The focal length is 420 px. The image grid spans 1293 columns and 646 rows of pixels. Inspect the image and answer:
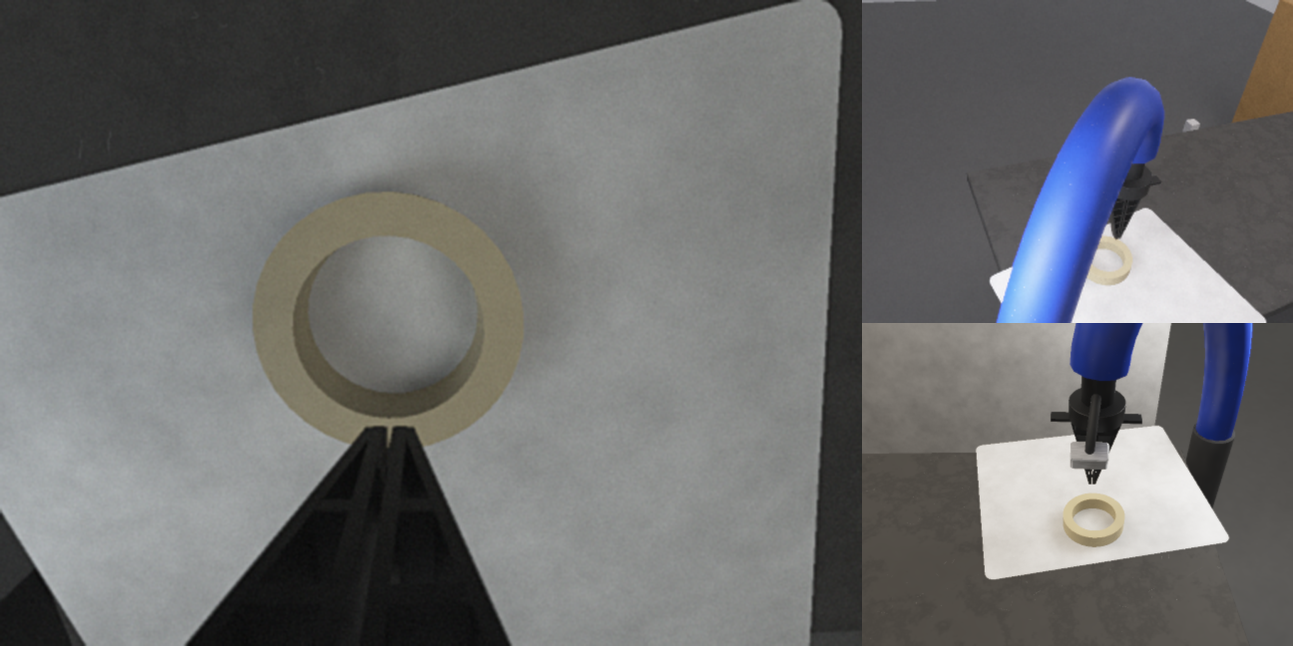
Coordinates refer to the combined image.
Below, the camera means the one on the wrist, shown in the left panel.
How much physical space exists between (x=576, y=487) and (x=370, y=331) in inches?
5.23

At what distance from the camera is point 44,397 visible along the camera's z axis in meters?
0.20

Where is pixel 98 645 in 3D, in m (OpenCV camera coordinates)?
(-0.193, 0.187, 0.247)

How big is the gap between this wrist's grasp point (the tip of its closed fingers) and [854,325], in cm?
22.7

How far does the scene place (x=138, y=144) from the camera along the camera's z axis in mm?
170

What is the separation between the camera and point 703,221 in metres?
0.18

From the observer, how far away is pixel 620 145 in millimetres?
172

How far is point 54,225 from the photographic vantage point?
0.584 feet

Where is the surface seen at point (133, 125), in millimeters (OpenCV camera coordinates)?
(-118, -78, 168)

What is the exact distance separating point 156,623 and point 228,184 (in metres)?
0.25

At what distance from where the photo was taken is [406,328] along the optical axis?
193 mm

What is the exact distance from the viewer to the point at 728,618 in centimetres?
24.7

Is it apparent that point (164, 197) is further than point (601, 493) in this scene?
No

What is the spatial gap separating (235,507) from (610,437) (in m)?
0.20

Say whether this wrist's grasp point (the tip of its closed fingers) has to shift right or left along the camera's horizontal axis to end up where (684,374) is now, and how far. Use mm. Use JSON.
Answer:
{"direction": "right", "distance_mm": 130}

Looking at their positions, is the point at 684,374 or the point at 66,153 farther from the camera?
the point at 684,374

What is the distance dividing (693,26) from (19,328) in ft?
1.01

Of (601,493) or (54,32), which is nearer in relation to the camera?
(54,32)

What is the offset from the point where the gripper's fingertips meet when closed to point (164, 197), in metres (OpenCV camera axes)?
(-0.100, -0.085, 0.069)

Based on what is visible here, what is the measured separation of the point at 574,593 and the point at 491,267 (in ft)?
0.66

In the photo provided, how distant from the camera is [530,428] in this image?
20.9 centimetres

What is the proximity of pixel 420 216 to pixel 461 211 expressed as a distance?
3.0 centimetres

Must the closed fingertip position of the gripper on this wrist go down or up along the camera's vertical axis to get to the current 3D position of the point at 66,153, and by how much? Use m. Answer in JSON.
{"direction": "up", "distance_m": 0.101}

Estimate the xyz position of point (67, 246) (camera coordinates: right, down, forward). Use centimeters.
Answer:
(-15.4, -3.3, 18.0)

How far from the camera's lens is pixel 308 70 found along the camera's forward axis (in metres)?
0.16
